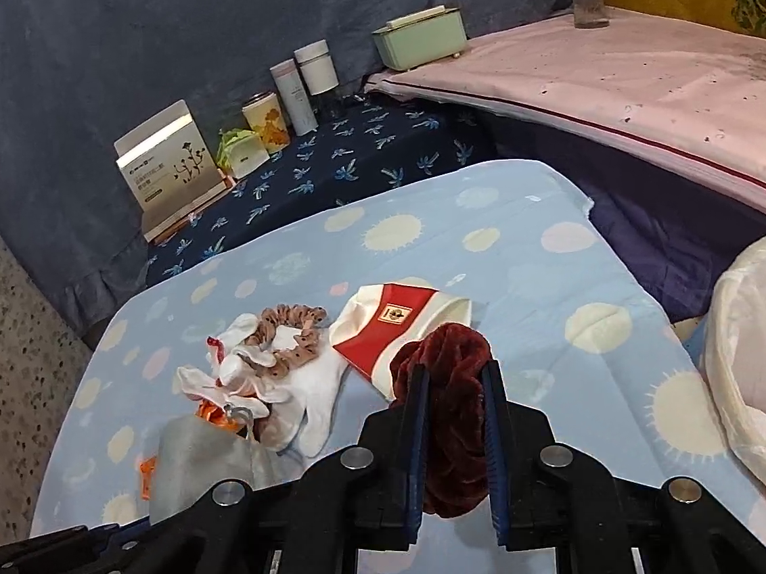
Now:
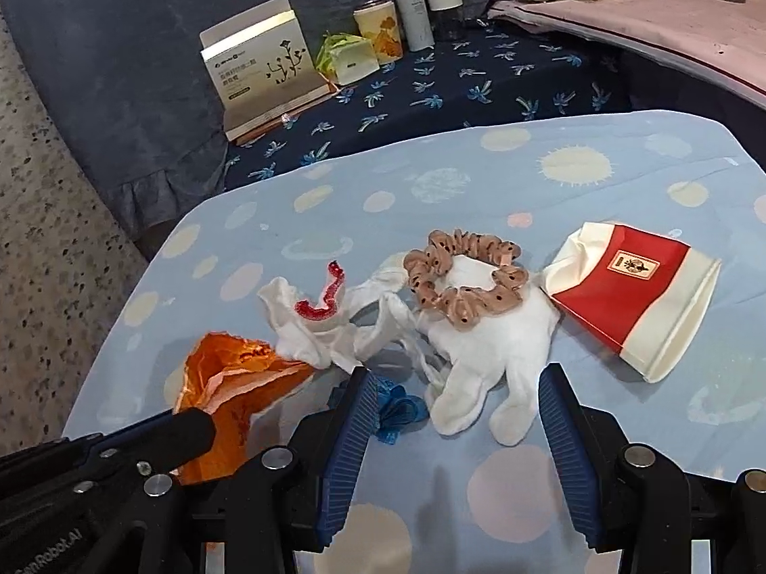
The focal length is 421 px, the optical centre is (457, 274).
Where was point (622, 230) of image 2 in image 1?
[390, 287]
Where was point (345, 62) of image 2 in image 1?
[238, 157]
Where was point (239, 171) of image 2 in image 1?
[157, 269]
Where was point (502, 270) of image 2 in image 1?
[302, 333]
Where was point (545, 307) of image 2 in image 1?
[337, 356]
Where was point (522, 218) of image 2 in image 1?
[340, 287]
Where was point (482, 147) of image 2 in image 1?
[324, 230]
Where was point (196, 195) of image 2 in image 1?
[129, 291]
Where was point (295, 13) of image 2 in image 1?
[192, 115]
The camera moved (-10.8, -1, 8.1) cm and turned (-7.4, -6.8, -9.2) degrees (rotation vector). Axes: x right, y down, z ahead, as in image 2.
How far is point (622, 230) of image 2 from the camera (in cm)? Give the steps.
Same point in image 1: (390, 287)
Lens distortion: too large to triangulate
Estimated depth ≈ 23.3 cm
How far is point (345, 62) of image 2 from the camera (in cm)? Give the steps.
Same point in image 1: (238, 157)
Lens distortion: too large to triangulate
Estimated depth ≈ 73.5 cm
